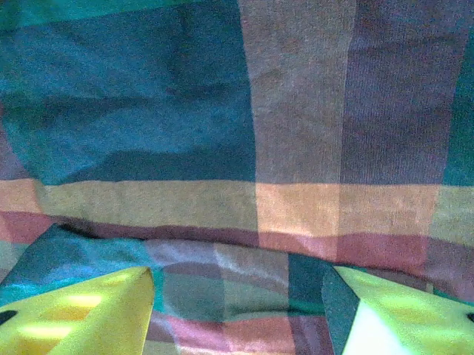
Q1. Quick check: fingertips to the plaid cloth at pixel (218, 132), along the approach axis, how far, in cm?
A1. 10.5 cm.

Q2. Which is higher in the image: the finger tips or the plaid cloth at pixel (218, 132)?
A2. The plaid cloth at pixel (218, 132).

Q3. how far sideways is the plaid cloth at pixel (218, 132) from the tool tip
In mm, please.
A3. 13 mm to the left.

